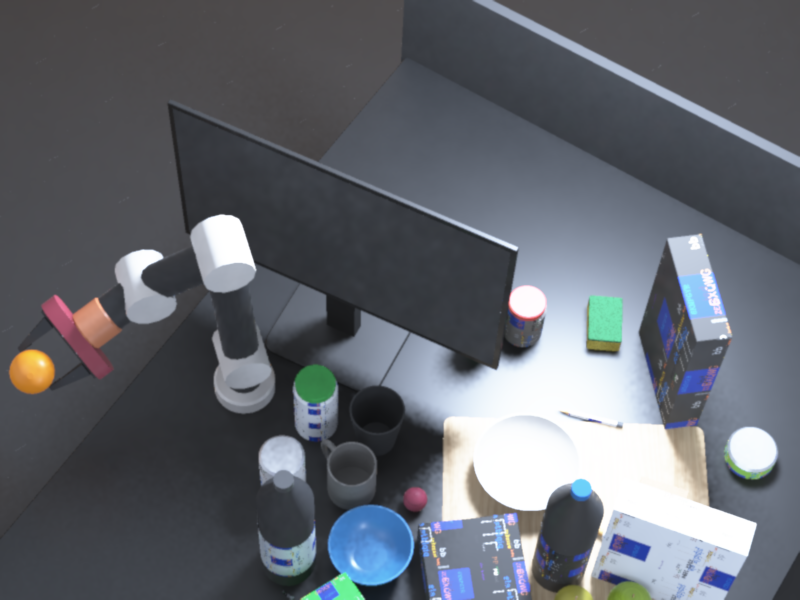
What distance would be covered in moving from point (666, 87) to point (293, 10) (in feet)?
3.130

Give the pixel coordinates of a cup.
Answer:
(377, 417)

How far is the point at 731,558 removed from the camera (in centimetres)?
249.8

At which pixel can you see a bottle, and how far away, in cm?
[286, 528], 251.1 cm

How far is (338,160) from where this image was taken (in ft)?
10.322

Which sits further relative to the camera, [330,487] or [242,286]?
[330,487]

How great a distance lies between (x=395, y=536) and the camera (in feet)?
8.996

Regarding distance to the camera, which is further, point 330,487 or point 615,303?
point 615,303

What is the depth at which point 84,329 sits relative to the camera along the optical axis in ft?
8.532

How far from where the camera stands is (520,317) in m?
2.868

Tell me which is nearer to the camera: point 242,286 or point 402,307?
point 242,286

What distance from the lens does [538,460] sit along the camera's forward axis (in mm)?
2834

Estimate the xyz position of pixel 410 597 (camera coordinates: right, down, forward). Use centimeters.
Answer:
(1.7, 47.9, 270.6)

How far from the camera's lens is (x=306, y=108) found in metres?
4.085

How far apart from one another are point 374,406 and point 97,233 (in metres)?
1.286

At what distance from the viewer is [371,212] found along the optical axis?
256.6 cm

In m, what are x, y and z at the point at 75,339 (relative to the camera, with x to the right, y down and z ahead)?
(-0.504, 0.061, 2.610)

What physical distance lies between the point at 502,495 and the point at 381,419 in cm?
24.5

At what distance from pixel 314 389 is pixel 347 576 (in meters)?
0.307
